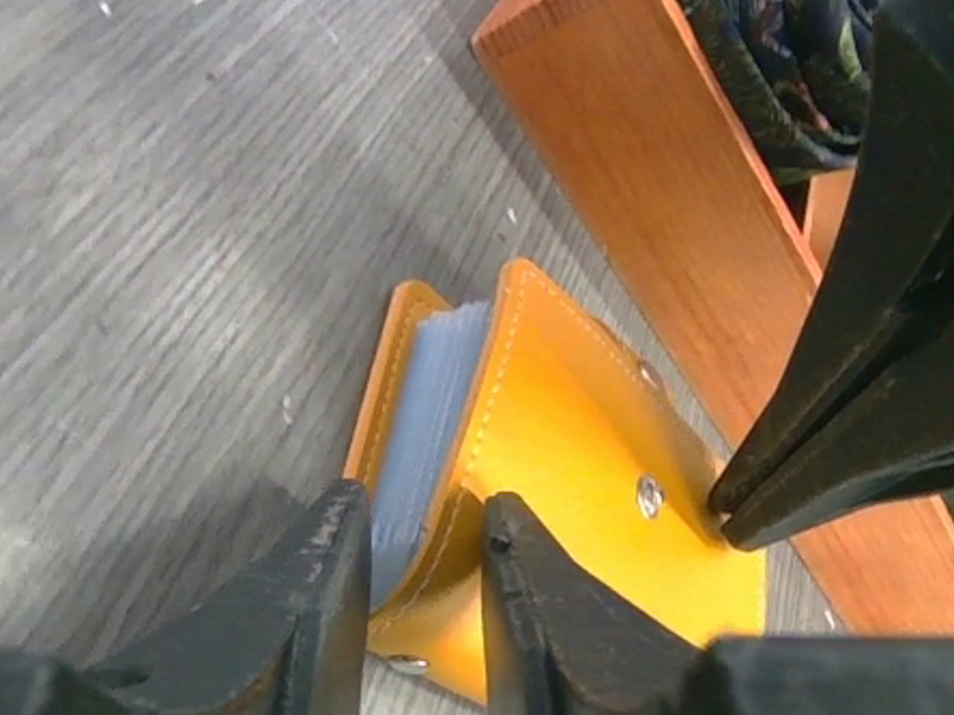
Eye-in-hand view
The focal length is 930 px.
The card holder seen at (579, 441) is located 0.04 m from the end effector's fingertips.
